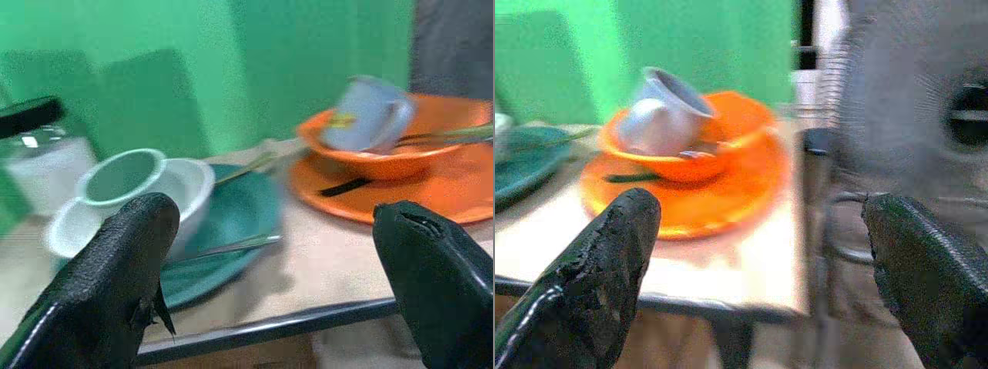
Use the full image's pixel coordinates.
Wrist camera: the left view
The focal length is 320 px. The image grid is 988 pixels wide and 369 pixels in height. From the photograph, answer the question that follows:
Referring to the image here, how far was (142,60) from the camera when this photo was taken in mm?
435

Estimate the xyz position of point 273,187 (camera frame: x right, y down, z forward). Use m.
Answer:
(0.024, 0.002, 0.324)

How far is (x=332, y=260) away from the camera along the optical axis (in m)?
0.263

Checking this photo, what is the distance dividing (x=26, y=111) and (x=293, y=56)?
0.347 meters

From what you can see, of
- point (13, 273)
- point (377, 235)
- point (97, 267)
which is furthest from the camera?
point (13, 273)

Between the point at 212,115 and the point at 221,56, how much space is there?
0.279 ft

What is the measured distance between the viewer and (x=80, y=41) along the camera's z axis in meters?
0.418

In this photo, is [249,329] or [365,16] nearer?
[249,329]

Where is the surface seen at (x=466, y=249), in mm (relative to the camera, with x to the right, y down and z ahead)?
(47, 14, 67)

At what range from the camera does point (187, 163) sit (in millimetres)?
332

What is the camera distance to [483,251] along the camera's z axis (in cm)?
6.7

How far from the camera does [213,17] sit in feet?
1.361

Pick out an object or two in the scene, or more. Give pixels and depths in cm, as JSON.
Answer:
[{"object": "round teal plate", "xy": [238, 224], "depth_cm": 31.7}, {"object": "white bowl", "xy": [180, 193], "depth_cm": 31.0}, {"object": "smaller pale green-rimmed bowl", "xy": [123, 174], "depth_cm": 30.4}]

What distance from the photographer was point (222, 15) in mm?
414

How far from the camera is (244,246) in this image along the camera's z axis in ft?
0.828

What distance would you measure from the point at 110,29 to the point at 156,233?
0.426 meters

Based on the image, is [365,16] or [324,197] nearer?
[324,197]

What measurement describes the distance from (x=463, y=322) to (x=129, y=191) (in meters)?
0.292
